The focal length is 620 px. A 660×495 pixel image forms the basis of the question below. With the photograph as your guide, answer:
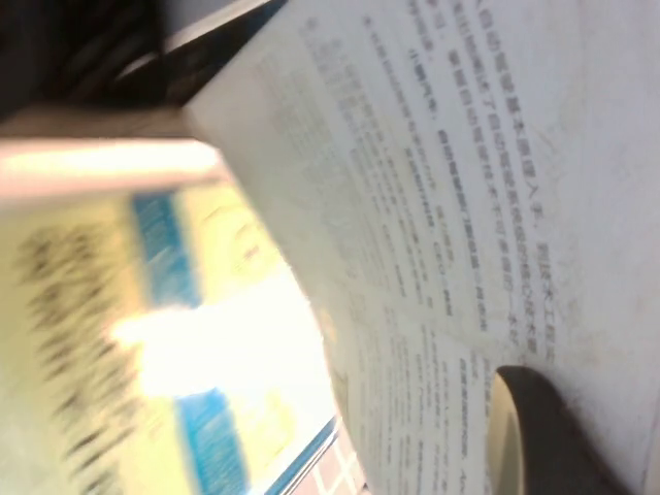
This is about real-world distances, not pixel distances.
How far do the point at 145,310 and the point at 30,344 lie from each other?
69mm

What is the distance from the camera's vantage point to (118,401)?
0.968 ft

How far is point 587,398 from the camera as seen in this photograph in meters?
0.101

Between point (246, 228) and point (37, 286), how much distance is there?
0.560 ft

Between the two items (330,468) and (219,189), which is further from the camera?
(330,468)

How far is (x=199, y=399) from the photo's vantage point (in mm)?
347

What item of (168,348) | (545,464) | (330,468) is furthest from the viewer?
(330,468)

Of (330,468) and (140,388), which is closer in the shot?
(140,388)

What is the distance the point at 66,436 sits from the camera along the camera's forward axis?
26.7cm

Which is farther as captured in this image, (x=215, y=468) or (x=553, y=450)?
(x=215, y=468)

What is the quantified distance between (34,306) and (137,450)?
3.37 inches

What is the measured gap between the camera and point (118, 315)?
1.005ft

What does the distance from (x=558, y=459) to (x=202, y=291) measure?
0.305m

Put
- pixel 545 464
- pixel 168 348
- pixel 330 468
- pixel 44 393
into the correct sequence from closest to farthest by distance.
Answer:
pixel 545 464 → pixel 44 393 → pixel 168 348 → pixel 330 468

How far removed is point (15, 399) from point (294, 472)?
208 mm

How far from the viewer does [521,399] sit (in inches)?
3.77

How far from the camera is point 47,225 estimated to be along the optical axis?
0.926 feet

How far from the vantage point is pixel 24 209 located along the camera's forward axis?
27.4 cm

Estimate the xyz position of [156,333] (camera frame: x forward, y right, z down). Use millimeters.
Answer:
(327, -89, 41)

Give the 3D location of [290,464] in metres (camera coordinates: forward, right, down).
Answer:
(0.409, -0.023, 0.137)

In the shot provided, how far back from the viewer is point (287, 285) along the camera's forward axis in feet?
1.488

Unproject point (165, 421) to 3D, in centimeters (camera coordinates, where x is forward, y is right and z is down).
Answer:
(32.0, -8.2, 8.5)

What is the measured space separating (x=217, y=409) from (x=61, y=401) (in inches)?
4.16
